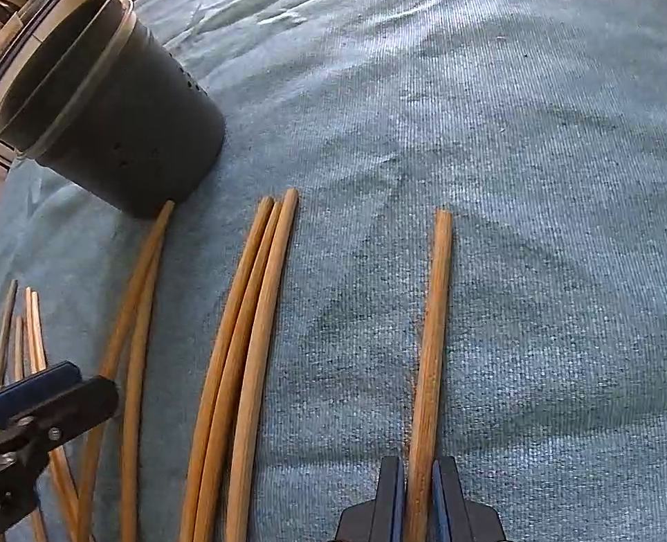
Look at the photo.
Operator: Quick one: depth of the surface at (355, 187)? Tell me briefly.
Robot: Looking through the camera, the surface at (355, 187) is about 163 mm away.
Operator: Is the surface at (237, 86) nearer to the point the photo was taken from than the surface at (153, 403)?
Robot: no
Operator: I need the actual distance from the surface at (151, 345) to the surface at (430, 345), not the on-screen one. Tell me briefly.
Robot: The 3D distance between the surface at (151, 345) and the surface at (430, 345) comes to 125 mm.
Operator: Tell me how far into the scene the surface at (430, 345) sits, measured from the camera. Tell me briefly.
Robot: The estimated depth of the surface at (430, 345) from the camera is 126 mm.
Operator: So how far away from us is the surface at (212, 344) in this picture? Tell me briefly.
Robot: The surface at (212, 344) appears at a camera distance of 164 mm.
